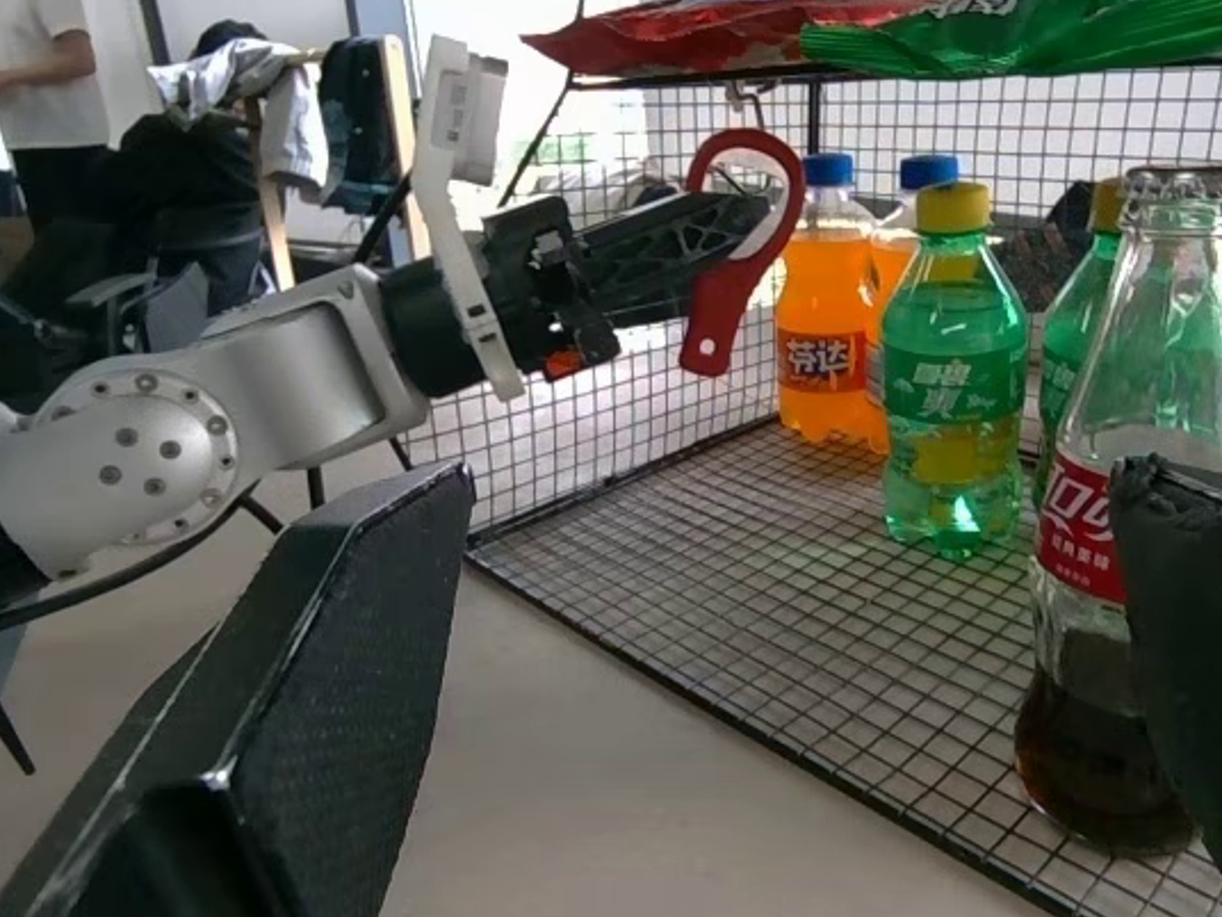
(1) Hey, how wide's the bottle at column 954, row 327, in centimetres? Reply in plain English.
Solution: 5.7cm, roughly.
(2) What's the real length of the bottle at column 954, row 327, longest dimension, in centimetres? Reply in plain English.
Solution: around 16.2cm
